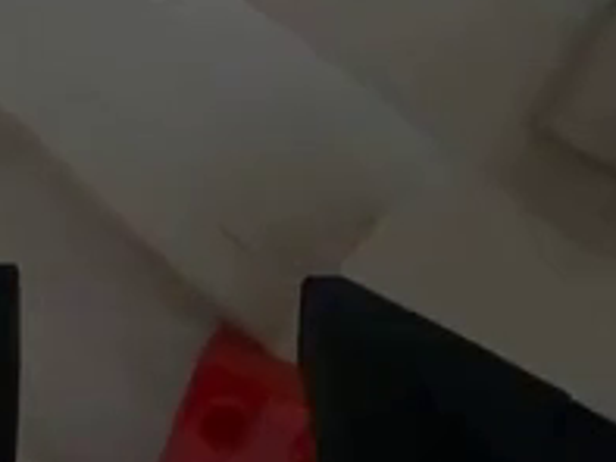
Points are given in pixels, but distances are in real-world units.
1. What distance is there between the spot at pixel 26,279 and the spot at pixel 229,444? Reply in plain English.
A straight line from the spot at pixel 26,279 to the spot at pixel 229,444 would be 5cm long.
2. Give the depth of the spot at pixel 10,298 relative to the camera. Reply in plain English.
The spot at pixel 10,298 lies at roughly 10cm from the camera.
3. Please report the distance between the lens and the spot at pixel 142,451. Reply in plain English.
The range from the camera to the spot at pixel 142,451 is 19cm.
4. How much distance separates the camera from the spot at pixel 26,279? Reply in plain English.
The estimated depth of the spot at pixel 26,279 from the camera is 18cm.
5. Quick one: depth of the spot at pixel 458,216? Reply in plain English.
Measured from the camera, the spot at pixel 458,216 is 18cm away.
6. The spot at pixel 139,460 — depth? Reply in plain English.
The scene depth at the spot at pixel 139,460 is 19cm.
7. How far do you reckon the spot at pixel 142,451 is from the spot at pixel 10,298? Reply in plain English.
The segment joining the spot at pixel 142,451 and the spot at pixel 10,298 has a length of 10cm.
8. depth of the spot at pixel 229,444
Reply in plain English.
The estimated depth of the spot at pixel 229,444 from the camera is 17cm.
